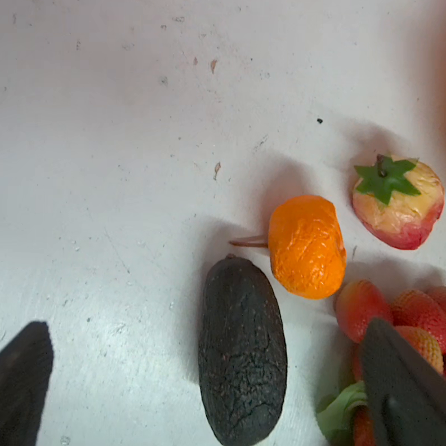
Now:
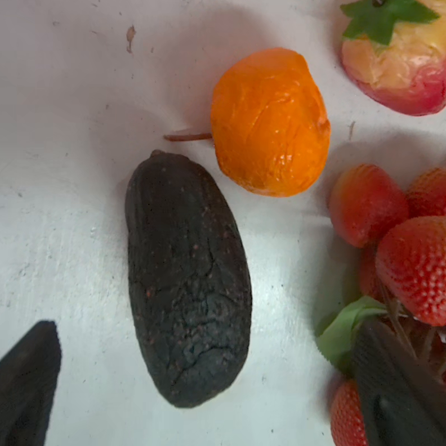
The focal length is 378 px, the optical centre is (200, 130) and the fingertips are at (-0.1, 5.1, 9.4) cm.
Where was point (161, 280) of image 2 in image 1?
[234, 349]
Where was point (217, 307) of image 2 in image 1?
[270, 373]
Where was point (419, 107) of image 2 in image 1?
[403, 246]
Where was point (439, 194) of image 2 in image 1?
[414, 310]
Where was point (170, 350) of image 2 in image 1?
[235, 401]
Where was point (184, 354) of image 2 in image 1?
[245, 405]
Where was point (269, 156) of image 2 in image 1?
[312, 272]
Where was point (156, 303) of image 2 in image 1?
[230, 365]
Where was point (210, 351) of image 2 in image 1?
[261, 406]
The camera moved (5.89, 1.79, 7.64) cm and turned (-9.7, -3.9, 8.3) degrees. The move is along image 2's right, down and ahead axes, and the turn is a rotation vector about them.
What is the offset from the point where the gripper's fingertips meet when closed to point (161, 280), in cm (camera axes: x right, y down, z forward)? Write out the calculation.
Same point in image 1: (234, 349)
Lens distortion: small
Corrected for the turn = (234, 349) rotated by (9.7, 3.9, -8.3) degrees = (281, 264)
Shift in x = 281 - 161 = 120 px
Pixels from centre = 281 - 200 = 81 px
Depth = (focal length * move right - pixels from centre * move ahead) / shift = (378 * 5.89 - 81 * 7.64) / 120 = (2226.42 - 618.84) / 120 = 1607.58 / 120 = 13.4 cm
Right of the camera ≈ -1.4 cm
Down from the camera ≈ 5.0 cm
Offset = (right, down, depth) - fingertips = (-1.4, 5.0, 13.4) - (-0.1, 5.1, 9.4) = (-1.3, -0.1, 4.0) cm
Between the fingers? no
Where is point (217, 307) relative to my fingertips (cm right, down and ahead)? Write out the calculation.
Same point in image 1: (270, 373)
Lens distortion: small
Corrected for the turn = (270, 373) rotated by (9.7, 3.9, -8.3) degrees = (318, 281)
Shift in x = 318 - 217 = 101 px
Pixels from centre = 318 - 200 = 118 px
Depth = (focal length * move right - pixels from centre * move ahead) / shift = (378 * 5.89 - 118 * 7.64) / 101 = (2226.42 - 901.52) / 101 = 1324.9 / 101 = 13.1 cm
Right of the camera ≈ 0.6 cm
Down from the camera ≈ 5.8 cm
Offset = (right, down, depth) - fingertips = (0.6, 5.8, 13.1) - (-0.1, 5.1, 9.4) = (0.7, 0.7, 3.7) cm
Between the fingers? no
